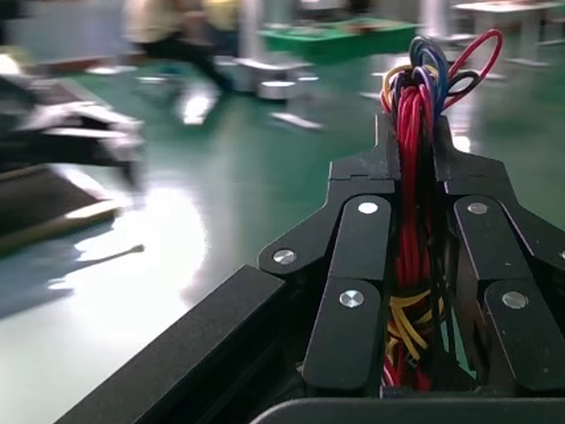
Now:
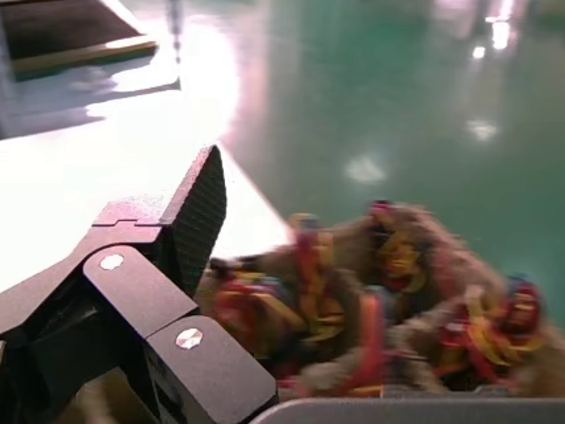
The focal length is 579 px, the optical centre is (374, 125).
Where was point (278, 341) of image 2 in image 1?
out of view
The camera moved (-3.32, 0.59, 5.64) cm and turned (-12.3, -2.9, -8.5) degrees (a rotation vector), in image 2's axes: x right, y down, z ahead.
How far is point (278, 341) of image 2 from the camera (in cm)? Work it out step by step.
Match in image 1: out of view, so can't triangulate
Estimated depth: about 41.3 cm
